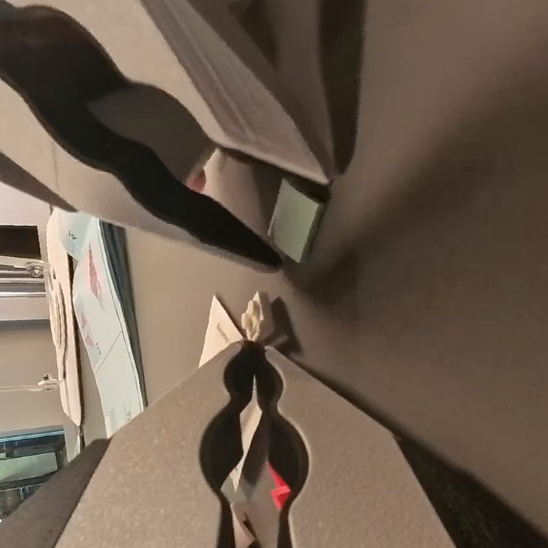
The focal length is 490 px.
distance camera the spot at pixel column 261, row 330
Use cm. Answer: Its depth is about 15.0 cm.
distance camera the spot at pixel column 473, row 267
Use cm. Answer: Its depth is about 9.1 cm.
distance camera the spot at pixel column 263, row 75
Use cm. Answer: Its depth is about 12.1 cm.
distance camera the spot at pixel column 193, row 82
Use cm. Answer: Its depth is about 11.7 cm.
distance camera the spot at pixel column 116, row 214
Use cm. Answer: Its depth is about 15.0 cm.
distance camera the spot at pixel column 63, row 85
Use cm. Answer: Its depth is about 15.3 cm.
